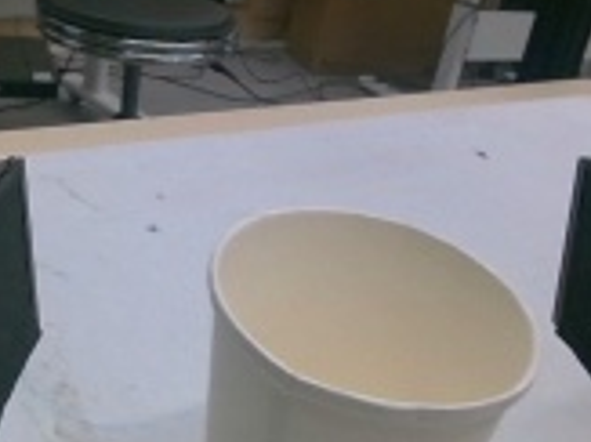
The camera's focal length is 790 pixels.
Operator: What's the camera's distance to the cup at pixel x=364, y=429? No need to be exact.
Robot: 15 centimeters
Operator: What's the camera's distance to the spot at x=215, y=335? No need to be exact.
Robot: 17 centimeters
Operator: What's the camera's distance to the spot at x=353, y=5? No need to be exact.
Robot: 273 centimeters
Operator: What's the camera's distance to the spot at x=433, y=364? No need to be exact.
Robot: 20 centimeters
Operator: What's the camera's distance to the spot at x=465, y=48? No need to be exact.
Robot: 239 centimeters
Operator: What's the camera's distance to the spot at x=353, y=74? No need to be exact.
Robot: 286 centimeters
